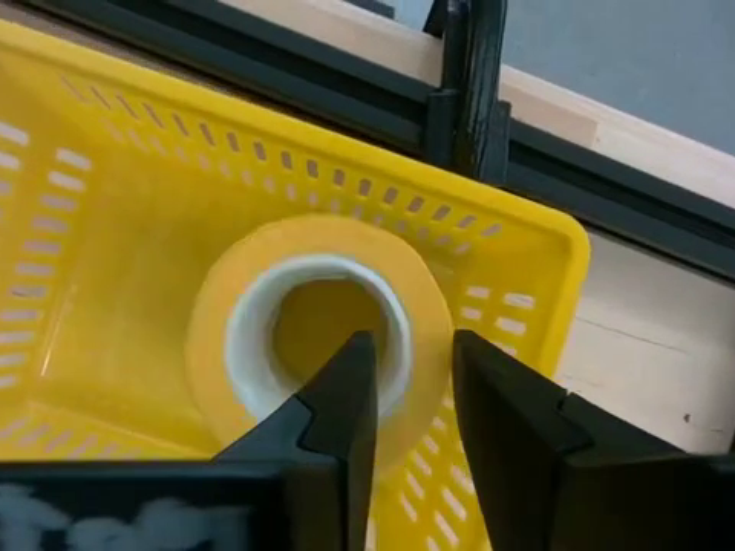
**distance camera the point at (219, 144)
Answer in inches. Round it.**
5

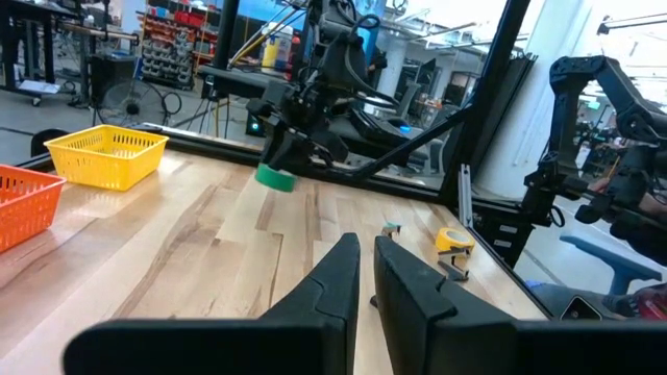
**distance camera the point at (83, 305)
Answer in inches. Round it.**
12

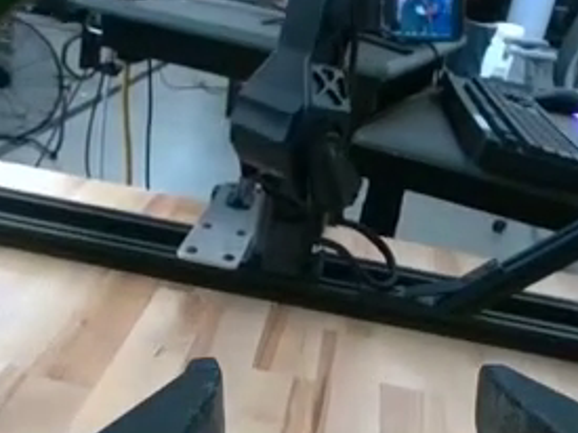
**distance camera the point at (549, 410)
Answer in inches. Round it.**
3

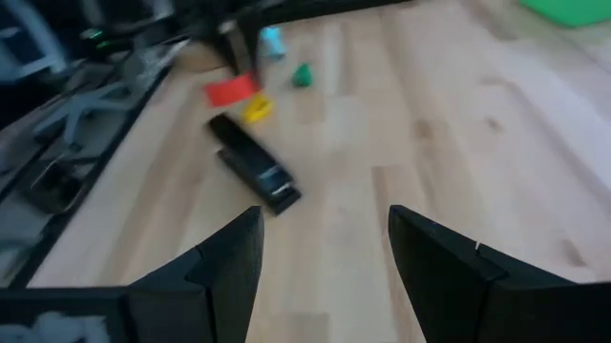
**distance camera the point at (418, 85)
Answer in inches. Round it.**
15

